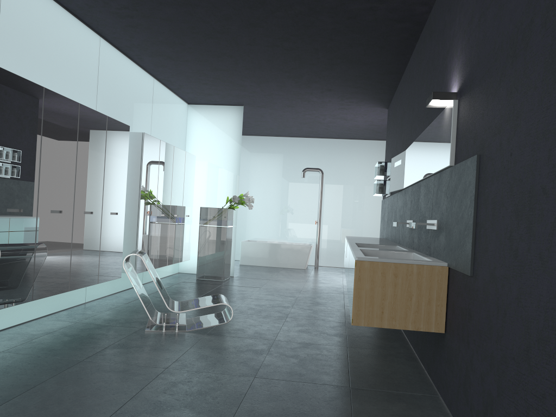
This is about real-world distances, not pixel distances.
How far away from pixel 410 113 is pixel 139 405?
16.7 feet

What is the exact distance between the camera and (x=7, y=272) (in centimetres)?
457

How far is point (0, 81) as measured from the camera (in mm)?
4334

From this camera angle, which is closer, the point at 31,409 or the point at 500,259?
the point at 500,259

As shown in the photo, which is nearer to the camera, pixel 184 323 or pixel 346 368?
pixel 346 368

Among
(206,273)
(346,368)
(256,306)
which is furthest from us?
(206,273)

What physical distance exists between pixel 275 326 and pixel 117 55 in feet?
15.4

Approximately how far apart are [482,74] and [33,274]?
14.9ft

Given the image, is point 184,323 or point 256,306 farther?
point 256,306

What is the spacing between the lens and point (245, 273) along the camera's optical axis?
11292mm

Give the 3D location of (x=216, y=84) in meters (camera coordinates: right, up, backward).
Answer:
(-1.15, 2.52, -9.01)

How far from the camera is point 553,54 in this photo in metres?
2.12

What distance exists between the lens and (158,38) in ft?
22.2

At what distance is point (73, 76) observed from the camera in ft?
20.3

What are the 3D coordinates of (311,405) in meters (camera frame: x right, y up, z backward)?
(0.25, -1.37, -3.55)

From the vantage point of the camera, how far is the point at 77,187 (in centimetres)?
571

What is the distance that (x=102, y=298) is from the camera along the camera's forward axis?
7207 mm

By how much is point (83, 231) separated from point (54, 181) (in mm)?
861

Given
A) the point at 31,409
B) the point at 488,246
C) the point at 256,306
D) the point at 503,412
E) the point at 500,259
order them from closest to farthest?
the point at 503,412
the point at 500,259
the point at 488,246
the point at 31,409
the point at 256,306

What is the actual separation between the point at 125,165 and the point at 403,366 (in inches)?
183

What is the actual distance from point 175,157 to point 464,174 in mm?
6470

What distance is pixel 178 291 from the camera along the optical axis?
27.1 ft

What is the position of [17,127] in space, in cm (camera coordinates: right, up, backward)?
(-249, 87, -459)
